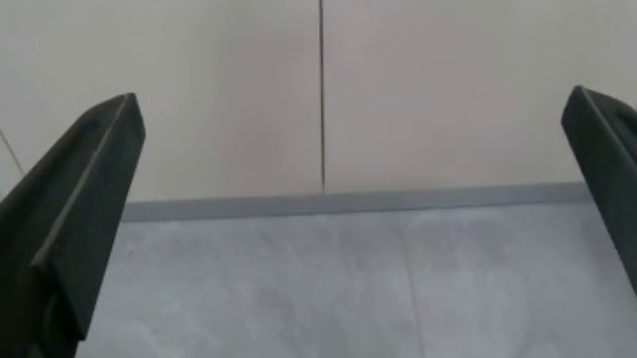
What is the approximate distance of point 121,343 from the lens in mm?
796

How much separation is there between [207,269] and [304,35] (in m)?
0.43

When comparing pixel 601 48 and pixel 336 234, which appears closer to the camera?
pixel 601 48

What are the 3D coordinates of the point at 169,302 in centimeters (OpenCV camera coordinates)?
(-21.6, 17.8, 84.0)

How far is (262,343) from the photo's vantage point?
2.632ft

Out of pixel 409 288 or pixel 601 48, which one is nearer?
pixel 601 48

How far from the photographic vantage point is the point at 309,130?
0.72m

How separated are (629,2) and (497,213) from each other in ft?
1.38

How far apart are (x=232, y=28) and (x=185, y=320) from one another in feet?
1.44

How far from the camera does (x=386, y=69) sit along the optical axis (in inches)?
25.56

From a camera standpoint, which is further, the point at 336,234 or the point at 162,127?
the point at 336,234

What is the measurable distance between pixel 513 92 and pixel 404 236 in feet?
1.03

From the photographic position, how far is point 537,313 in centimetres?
82.1

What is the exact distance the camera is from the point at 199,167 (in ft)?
2.47

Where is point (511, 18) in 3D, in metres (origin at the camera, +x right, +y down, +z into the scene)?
(0.210, -0.175, 0.605)

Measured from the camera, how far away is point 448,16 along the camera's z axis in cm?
59.9

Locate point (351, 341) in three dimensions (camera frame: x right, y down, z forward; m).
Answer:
(0.046, 0.222, 0.804)

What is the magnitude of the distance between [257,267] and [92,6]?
0.47 m

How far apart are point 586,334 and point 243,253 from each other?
0.51 m

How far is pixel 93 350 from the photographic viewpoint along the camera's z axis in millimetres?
792

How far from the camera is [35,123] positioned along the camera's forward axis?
666mm
